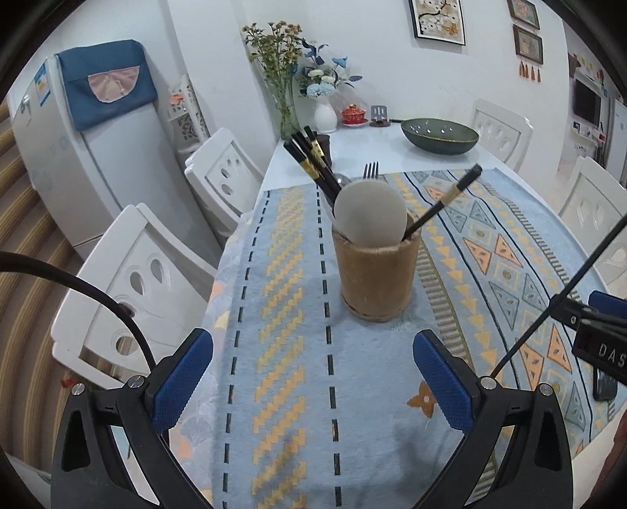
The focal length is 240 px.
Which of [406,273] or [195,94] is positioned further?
[195,94]

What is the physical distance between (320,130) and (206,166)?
1.857 ft

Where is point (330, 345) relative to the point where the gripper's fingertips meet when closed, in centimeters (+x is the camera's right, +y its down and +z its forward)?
(2.4, 6.9, 15.0)

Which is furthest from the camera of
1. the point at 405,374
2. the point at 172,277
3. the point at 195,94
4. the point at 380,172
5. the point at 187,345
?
the point at 195,94

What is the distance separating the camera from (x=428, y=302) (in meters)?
0.293

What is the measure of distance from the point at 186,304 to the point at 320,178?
1.394 feet

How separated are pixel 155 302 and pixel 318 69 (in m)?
0.977

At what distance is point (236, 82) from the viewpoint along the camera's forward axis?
671 mm

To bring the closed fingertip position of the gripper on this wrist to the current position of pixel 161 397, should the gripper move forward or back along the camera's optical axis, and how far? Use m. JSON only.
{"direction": "back", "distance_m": 0.070}

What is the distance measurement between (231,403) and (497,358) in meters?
0.334

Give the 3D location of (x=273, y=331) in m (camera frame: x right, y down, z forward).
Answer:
(-0.049, 0.093, 0.309)

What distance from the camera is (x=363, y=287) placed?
0.829 ft

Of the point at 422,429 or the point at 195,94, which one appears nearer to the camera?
the point at 422,429

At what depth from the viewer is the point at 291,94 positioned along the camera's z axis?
0.813 meters

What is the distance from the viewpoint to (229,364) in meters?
0.281

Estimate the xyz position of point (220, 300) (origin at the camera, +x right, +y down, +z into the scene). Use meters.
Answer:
(-0.145, 0.062, 0.362)

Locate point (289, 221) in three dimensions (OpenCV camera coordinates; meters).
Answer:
(-0.041, -0.079, 0.475)

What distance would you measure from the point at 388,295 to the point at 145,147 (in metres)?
1.120

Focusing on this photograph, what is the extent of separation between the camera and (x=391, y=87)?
81.5 cm

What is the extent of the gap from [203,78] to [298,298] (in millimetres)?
887

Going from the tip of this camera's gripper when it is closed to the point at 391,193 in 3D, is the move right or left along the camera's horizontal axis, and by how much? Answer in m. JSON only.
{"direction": "right", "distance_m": 0.064}

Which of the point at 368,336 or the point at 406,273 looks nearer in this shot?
the point at 406,273

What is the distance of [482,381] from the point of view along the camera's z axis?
6.2cm

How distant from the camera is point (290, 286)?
359 millimetres

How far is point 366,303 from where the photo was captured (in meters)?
0.271

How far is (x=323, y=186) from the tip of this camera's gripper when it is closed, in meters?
0.119

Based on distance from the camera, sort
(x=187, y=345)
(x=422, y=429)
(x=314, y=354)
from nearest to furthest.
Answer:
(x=187, y=345) < (x=422, y=429) < (x=314, y=354)
